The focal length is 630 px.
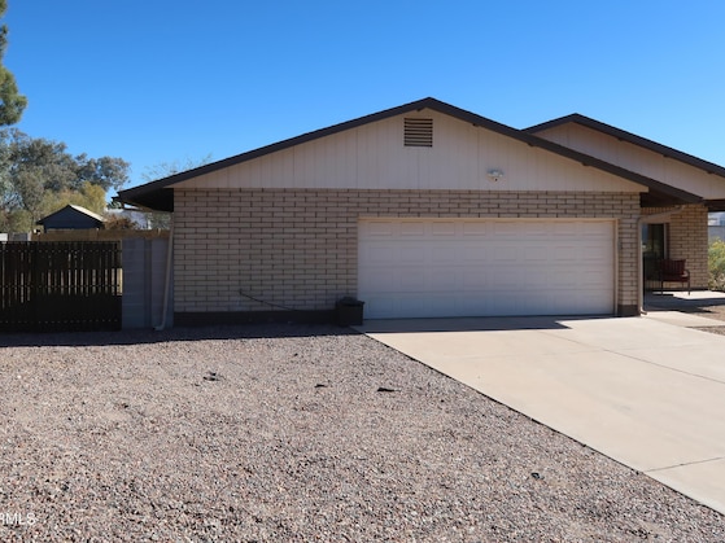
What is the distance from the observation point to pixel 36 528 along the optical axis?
363 cm

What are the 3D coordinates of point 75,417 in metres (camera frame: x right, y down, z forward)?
(-2.70, 1.38, 5.94)

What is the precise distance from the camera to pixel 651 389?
285 inches

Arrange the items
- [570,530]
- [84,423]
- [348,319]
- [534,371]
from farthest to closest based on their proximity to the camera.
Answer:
[348,319] > [534,371] > [84,423] > [570,530]

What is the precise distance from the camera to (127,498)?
13.4 feet

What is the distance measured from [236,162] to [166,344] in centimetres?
369

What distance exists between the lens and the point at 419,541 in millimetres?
3609

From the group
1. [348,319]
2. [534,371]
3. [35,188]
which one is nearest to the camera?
[534,371]

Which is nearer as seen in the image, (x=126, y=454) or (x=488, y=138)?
(x=126, y=454)

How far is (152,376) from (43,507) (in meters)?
4.03

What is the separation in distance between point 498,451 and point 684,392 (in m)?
3.18

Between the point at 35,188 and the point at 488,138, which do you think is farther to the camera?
the point at 35,188

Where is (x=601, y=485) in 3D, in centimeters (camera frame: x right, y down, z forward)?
(168, 151, 446)

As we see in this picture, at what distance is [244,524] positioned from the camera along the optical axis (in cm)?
376

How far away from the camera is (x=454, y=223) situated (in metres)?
13.3

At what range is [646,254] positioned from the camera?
65.6 feet

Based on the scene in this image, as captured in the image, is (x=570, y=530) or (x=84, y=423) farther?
(x=84, y=423)

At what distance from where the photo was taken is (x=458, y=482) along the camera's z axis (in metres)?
4.48

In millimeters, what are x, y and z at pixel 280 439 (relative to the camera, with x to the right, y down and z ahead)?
(-692, 1427, 5342)

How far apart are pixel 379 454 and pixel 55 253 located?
8695 mm

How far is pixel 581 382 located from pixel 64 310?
9.01 metres

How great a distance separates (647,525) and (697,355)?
6.32m

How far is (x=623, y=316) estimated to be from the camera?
1370 cm
